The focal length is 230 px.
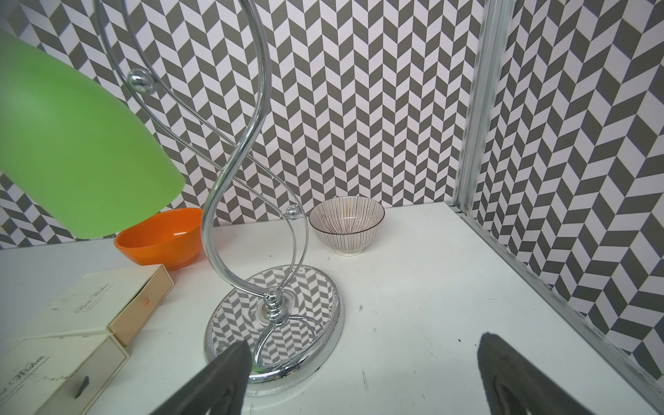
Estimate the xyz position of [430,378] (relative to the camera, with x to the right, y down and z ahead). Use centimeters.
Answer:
(8.6, 14.8, 22.2)

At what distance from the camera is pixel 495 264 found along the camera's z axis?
1.213 ft

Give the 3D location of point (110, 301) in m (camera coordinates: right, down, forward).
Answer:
(-0.270, 0.097, 0.271)

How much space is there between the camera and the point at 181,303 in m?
0.31

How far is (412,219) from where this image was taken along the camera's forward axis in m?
0.49

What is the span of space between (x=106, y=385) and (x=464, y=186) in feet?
2.07

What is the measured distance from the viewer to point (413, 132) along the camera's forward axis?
1.585 ft

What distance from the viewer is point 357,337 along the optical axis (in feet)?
0.86

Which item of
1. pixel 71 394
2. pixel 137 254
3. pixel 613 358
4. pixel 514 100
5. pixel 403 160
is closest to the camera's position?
pixel 71 394

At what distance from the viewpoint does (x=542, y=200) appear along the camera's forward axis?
1.173ft

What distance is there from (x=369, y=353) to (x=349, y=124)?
1.219ft

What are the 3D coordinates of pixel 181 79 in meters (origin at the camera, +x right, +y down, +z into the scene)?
(-0.272, -0.213, 0.396)

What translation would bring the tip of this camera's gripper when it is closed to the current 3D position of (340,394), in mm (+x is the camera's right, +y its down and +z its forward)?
(-6, 105, 120)

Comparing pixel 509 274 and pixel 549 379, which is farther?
pixel 509 274

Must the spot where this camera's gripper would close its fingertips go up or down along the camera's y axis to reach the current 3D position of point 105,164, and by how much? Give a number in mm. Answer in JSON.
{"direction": "up", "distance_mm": 82}

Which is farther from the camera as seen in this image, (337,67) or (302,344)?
(337,67)

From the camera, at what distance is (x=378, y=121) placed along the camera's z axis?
1.525 feet

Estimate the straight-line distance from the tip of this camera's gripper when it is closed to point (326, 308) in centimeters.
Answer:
18.8

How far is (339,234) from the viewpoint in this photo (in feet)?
1.13

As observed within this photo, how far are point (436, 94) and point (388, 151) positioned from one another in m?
0.13

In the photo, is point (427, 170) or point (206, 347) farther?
point (427, 170)

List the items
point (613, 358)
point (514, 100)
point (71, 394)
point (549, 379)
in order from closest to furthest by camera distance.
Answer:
1. point (549, 379)
2. point (71, 394)
3. point (613, 358)
4. point (514, 100)

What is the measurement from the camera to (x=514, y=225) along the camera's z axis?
41.8 cm

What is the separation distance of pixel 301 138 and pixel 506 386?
45.1cm

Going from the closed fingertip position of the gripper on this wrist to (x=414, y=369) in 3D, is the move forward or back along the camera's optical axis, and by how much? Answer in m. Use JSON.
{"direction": "forward", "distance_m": 0.137}

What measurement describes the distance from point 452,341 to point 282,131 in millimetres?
415

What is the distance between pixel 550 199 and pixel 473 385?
0.28 m
